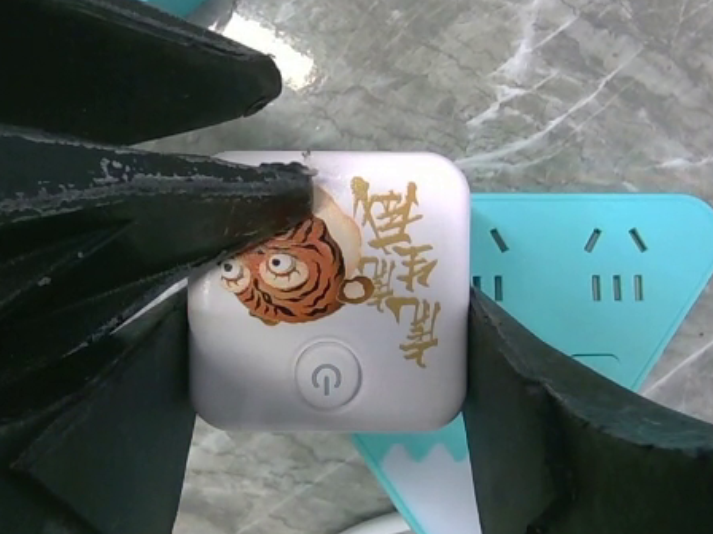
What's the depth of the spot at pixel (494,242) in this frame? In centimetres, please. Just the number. 18
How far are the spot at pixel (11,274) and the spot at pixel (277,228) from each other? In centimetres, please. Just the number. 5
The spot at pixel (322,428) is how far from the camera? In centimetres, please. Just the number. 13
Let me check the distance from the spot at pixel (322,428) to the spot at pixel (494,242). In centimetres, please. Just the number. 8
